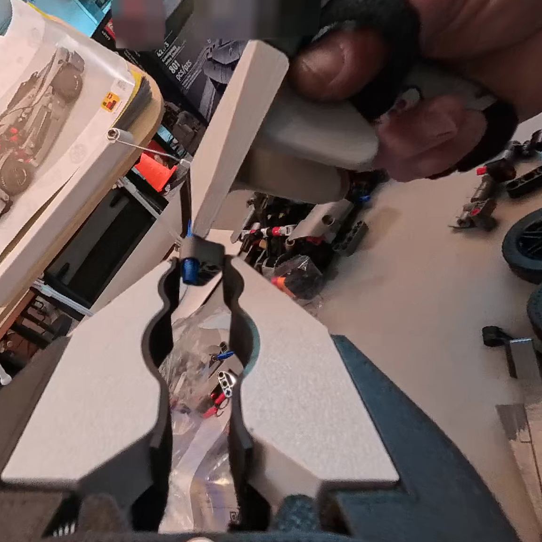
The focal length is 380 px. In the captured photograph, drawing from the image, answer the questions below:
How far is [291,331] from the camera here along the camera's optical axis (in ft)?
0.320

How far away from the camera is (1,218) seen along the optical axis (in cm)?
32.8

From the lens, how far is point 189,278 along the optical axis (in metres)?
0.128

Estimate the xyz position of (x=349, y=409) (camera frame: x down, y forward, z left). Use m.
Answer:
(0.028, 0.077, -0.015)

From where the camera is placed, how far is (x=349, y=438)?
2.79 inches

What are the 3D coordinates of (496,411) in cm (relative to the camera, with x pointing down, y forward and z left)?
(6.6, 19.1, -10.0)

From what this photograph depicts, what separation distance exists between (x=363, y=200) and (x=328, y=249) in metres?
0.053

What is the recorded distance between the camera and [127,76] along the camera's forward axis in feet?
1.148

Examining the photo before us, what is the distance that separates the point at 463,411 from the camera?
19.9cm

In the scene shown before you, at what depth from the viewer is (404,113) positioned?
0.583 ft

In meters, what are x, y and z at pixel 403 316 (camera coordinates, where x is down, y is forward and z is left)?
(0.030, 0.254, -0.078)

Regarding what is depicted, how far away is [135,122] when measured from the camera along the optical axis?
374mm

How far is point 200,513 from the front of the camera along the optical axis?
0.212 meters
